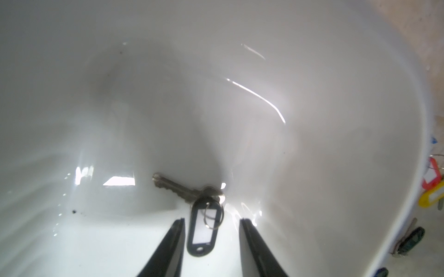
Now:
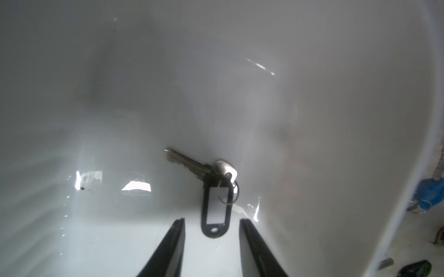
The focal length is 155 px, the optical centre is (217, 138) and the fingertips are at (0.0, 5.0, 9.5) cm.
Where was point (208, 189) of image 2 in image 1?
[196, 211]
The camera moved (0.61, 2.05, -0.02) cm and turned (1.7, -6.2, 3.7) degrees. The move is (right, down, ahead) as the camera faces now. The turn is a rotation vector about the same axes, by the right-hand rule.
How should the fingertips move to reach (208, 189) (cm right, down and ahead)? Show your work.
In image 1: (196, 211)
Lens distortion: small, but non-square pixels can throw off triangulation
Estimated depth ~ 11.2 cm
Right of the camera ~ -0.6 cm
Down from the camera ~ 3.5 cm
From the fingertips = (right, down, depth) - fingertips = (-0.6, 3.5, 11.2) - (0.0, 5.0, 9.5) = (-0.6, -1.5, 1.7) cm
Between the fingers? no
